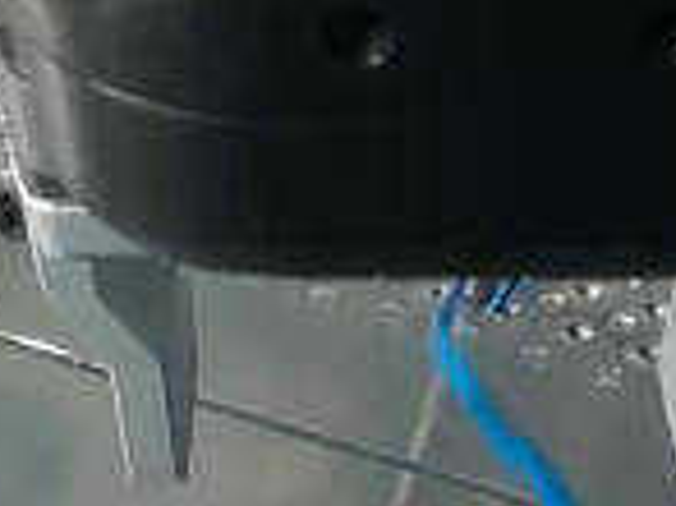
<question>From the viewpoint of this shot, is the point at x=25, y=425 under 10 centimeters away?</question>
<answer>no</answer>
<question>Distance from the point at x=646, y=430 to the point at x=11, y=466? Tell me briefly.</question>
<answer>Around 15.9 centimeters.</answer>
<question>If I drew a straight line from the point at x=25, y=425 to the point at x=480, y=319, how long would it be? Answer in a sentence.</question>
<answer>It's about 12.8 centimeters.</answer>
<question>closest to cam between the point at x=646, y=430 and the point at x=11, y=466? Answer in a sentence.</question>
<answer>That's the point at x=11, y=466.</answer>
